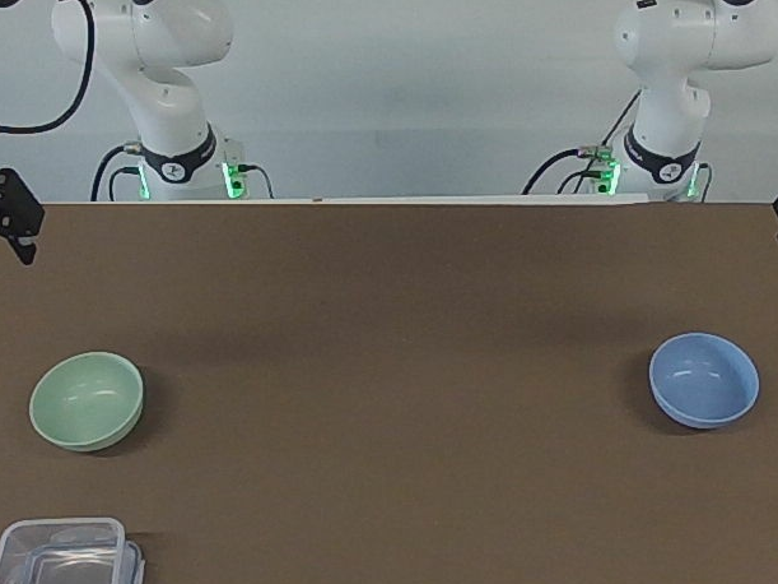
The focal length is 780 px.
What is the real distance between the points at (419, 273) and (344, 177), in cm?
93.1
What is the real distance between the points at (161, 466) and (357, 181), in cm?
122.0
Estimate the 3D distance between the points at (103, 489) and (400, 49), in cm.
118.9
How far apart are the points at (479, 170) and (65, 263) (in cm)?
114.4
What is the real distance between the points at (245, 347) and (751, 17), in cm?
84.4
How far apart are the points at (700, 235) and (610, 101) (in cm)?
75.2
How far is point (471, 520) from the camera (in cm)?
94.1
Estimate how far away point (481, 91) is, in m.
1.818
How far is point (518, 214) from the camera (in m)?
1.242
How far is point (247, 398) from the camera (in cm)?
103.2
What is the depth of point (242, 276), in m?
1.155
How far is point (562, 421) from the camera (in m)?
1.021
